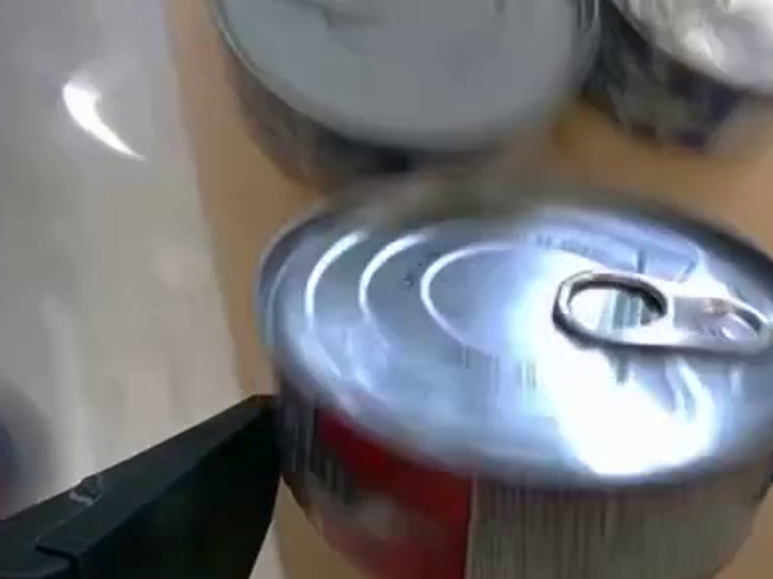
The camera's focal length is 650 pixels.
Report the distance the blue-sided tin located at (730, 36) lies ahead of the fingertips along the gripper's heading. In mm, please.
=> 71 mm.
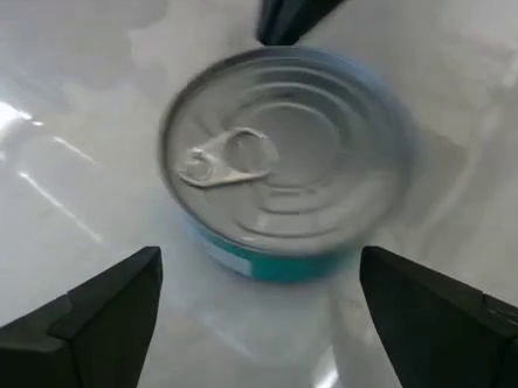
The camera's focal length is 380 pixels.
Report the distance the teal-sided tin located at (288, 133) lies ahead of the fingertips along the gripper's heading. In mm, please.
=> 33 mm.
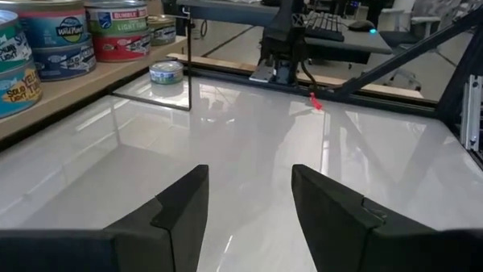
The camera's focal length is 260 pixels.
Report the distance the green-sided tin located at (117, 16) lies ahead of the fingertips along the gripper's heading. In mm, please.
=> 233 mm.
